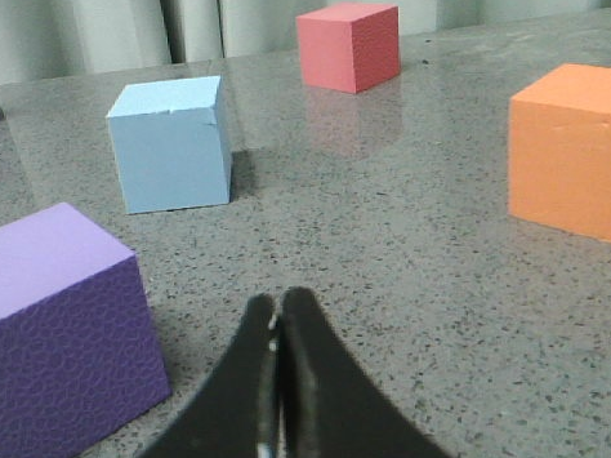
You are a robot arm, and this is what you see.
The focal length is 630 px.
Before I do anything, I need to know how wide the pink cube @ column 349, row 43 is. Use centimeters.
It's about 8.3 cm across.
